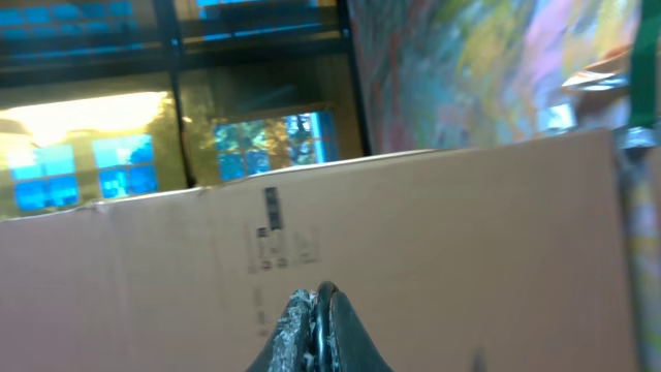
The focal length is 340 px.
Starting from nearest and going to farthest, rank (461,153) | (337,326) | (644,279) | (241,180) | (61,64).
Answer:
(337,326), (241,180), (461,153), (644,279), (61,64)

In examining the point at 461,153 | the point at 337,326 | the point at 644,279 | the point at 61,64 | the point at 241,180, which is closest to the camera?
the point at 337,326

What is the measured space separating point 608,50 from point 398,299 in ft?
2.381

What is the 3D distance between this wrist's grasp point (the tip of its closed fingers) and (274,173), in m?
0.407

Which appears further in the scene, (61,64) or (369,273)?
(61,64)

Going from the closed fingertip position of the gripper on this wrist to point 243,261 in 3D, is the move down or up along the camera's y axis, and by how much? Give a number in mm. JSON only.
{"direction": "down", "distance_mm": 80}

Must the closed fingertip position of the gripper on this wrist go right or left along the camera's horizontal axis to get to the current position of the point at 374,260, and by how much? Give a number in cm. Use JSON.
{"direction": "right", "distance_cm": 7.2}

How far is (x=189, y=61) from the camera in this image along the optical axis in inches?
90.25

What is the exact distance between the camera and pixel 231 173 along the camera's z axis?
2375 mm

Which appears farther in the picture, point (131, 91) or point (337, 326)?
point (131, 91)

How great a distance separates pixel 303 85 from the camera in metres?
2.402

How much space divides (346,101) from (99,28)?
5.672 feet

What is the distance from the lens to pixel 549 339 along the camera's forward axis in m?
0.553

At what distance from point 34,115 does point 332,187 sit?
269.8cm

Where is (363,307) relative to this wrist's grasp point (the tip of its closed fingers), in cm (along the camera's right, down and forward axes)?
(5.5, 15.3, 41.7)

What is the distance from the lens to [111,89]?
2.240 meters

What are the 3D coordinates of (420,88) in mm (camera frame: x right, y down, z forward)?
(446, -457, 1595)

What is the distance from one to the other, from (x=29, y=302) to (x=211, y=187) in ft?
1.018

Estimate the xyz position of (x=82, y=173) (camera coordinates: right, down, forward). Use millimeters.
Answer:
(-1682, -77, 2277)

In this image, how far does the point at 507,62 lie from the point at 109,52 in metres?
2.396

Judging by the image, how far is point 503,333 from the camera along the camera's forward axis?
54.3 centimetres

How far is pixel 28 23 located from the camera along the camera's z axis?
7.059ft

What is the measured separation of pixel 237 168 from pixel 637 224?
216.0cm

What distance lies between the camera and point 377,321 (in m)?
0.517

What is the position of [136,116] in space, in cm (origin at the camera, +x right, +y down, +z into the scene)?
(-132.5, -47.3, 231.6)

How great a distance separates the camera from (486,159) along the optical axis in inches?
20.87

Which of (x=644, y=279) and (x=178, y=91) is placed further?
(x=178, y=91)
